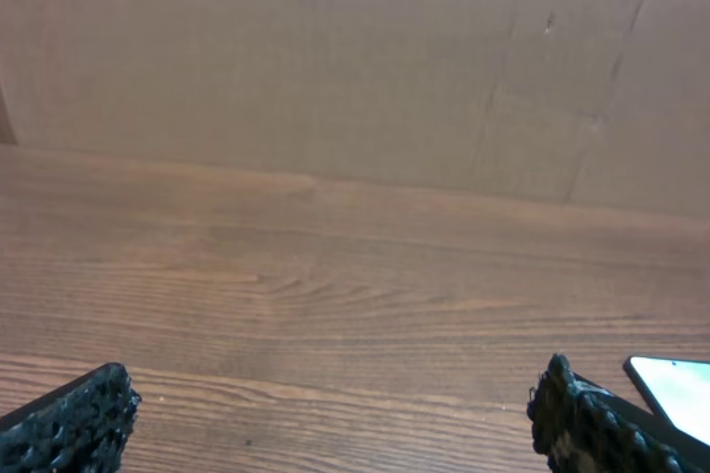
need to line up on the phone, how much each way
right: 25.9 cm, down: 17.0 cm
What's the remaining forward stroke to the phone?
15.9 cm
